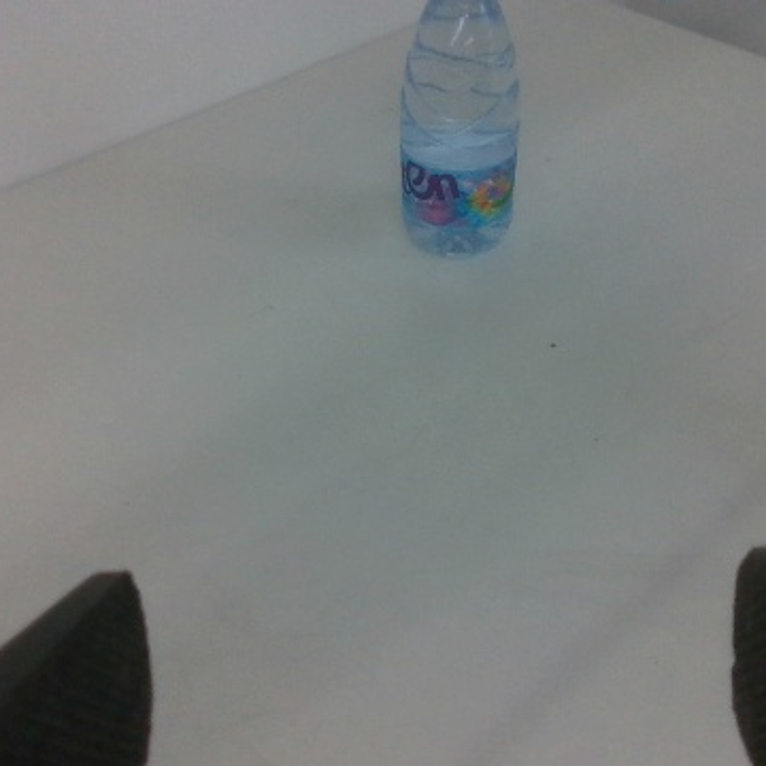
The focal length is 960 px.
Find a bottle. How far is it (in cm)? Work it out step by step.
Location: (458, 94)
Edges: (401, 128), (518, 128)
Apparent size = 518 - 401 = 117 px
Physical size ~ 6.4 cm
Depth = focal length * physical size / apparent size = 960 * 6.4 / 117 = 52.5 cm
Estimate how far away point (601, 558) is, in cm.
40.8
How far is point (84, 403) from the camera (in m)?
0.493
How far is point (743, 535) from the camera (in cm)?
41.5
